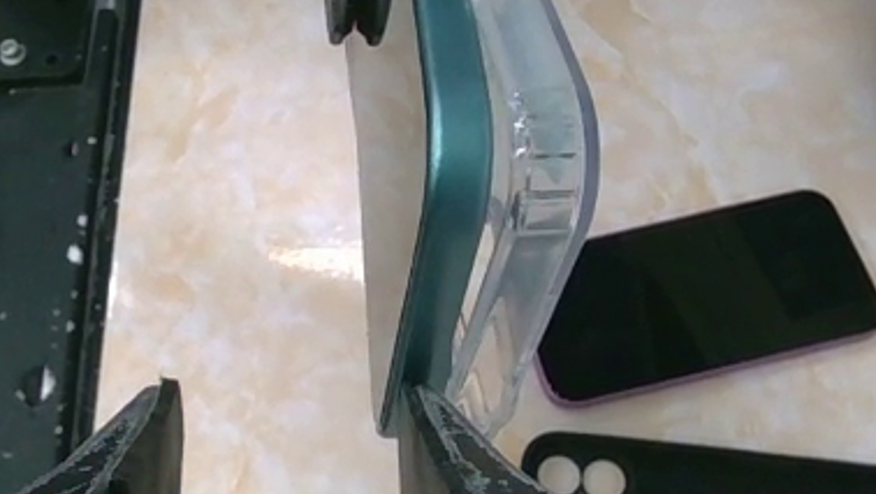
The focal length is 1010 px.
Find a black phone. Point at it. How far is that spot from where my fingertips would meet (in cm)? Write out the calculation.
Where the fingertips would meet: pixel (291, 410), depth ≈ 14.9 cm
Black phone: pixel (703, 293), depth ≈ 42.4 cm
Ahead = object depth − fingertip depth = 42.4 − 14.9 = 27.5 cm
Right of the fingertips ≈ 16.7 cm
Down from the fingertips ≈ -1.1 cm
Total distance = √(ahead² + right² + down²) = √(27.5² + 16.7² + (-1.1)²) = 32.2 cm
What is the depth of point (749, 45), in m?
0.484
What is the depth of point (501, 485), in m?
0.103
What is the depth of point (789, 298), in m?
0.419
